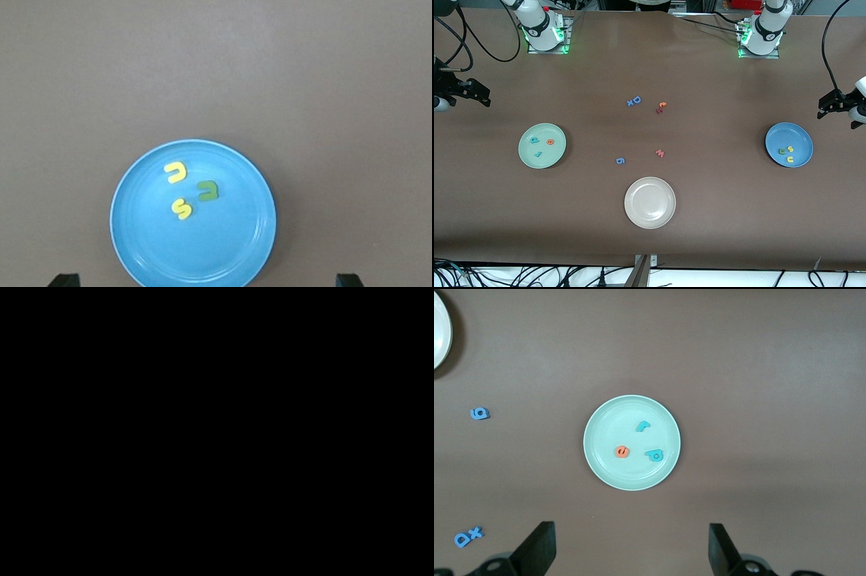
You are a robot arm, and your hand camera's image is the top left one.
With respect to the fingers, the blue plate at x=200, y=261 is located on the left.
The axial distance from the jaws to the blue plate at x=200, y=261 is 35.3 centimeters.
